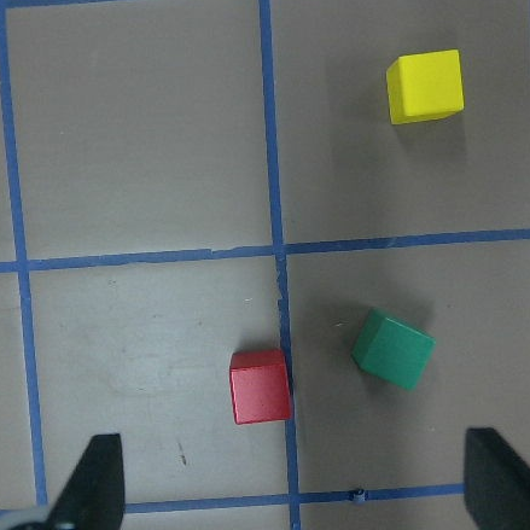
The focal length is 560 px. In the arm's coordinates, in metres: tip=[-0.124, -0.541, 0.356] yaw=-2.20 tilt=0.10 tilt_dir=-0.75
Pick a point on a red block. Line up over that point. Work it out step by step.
Red block: at (257, 372)
Where the gripper would land: (258, 299)
Error right in the image ~ -0.002 m
Error up in the image ~ -0.056 m
Image right, in the arm's axes = (cos(yaw), sin(yaw)) = (cos(-2.20), sin(-2.20)) = (-0.589, -0.808)
Image up, in the arm's axes = (-sin(yaw), cos(yaw)) = (0.808, -0.589)
Move = error right * image right + error up * image up = -0.002 * (-0.589, -0.808) + (-0.056) * (0.808, -0.589) = (-0.044, 0.035) m
Target = tip + move = (-0.124, -0.541) + (-0.044, 0.035) = (-0.168, -0.506) m
Length of the move = sqrt((-0.044)**2 + 0.035**2) = 0.056 m
Lined up before moving (within 0.02 m)? 0.056 >= 0.02, so no
